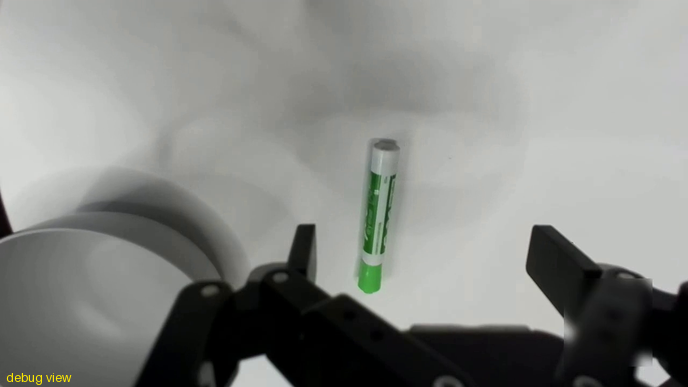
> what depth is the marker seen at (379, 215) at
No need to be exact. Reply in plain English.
The z-distance from the camera to the marker seen at (379, 215) is 284 millimeters.
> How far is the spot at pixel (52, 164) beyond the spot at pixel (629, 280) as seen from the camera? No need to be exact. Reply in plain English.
The spot at pixel (52, 164) is farther from the camera than the spot at pixel (629, 280) by 164 millimeters.
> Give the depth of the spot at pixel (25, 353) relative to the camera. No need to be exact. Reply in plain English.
The depth at the spot at pixel (25, 353) is 285 millimeters.
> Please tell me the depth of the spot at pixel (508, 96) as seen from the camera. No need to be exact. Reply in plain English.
The spot at pixel (508, 96) is at a depth of 262 millimeters.
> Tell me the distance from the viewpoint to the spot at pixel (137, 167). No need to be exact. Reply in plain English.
The spot at pixel (137, 167) has a depth from the camera of 280 millimeters.
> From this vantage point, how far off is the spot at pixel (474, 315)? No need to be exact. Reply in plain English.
The estimated depth of the spot at pixel (474, 315) from the camera is 344 millimeters.
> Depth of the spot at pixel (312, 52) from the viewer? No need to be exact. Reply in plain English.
Judging by eye, the spot at pixel (312, 52) is 249 millimeters from the camera.
